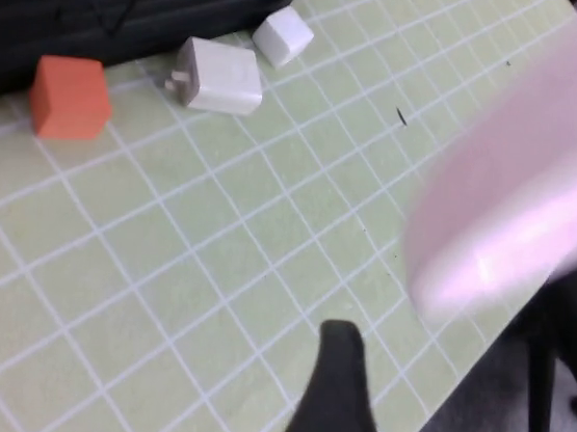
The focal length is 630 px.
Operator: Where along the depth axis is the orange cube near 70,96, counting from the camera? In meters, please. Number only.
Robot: 0.365
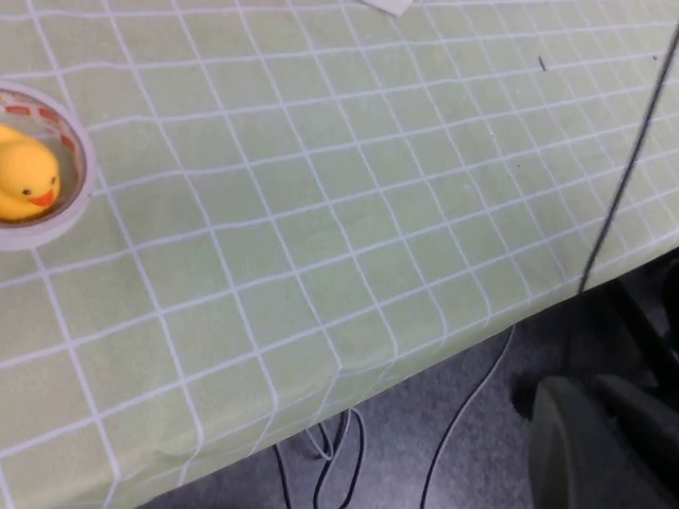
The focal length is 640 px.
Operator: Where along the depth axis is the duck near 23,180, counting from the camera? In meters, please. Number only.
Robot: 0.319
